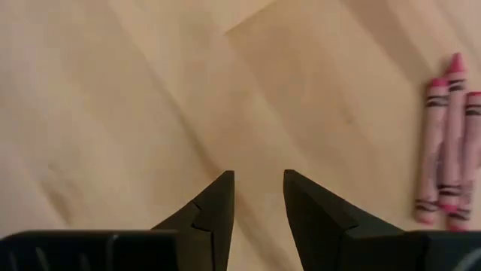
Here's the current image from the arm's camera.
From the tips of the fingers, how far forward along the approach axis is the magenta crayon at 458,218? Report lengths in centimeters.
Around 2 centimeters.
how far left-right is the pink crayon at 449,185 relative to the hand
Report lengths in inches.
Right: 4 inches.
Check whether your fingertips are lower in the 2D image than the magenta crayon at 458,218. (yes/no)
No.
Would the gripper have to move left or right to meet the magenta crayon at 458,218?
Right.
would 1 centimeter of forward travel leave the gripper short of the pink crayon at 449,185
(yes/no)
Yes.
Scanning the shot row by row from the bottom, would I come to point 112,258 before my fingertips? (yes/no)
Yes.
